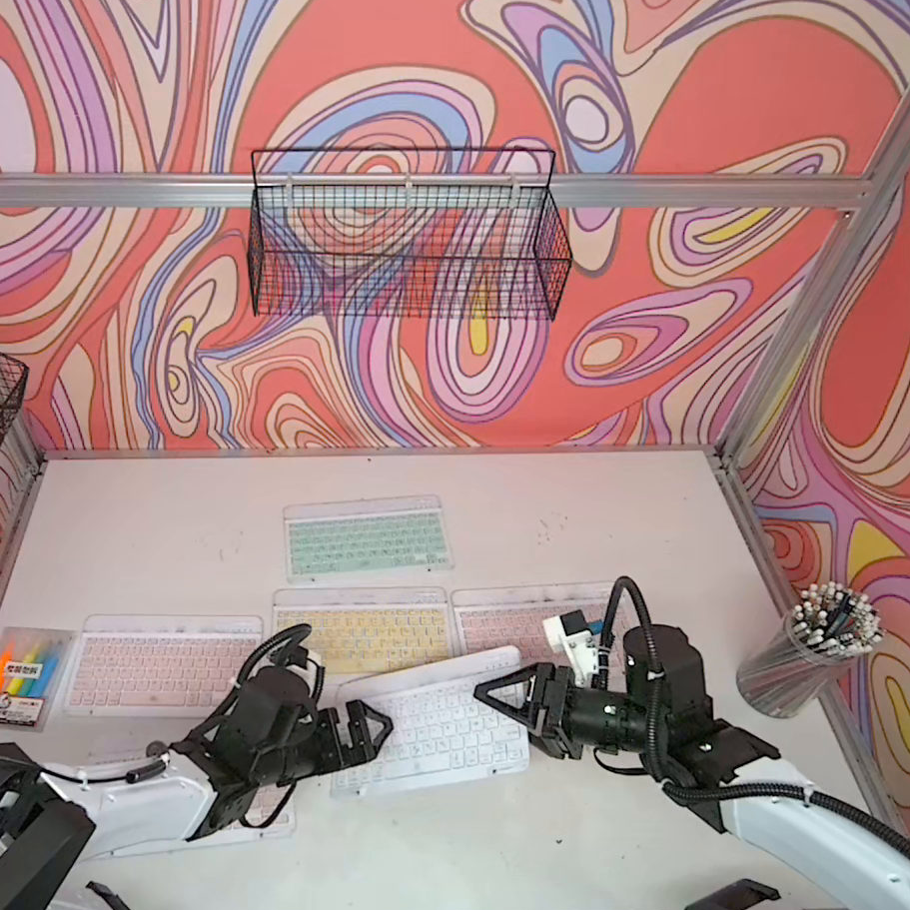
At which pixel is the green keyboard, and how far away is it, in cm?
(341, 537), 111.7 cm
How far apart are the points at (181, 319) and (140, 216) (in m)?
0.156
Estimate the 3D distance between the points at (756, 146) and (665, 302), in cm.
21.5
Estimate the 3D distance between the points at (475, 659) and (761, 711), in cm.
38.7
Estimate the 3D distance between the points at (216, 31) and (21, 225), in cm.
35.4
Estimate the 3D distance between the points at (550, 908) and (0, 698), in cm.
70.4
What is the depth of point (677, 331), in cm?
109.4
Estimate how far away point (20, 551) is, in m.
1.109
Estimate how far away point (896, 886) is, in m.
0.469
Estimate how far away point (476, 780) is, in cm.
79.6
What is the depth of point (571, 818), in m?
0.864
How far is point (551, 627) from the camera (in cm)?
80.3
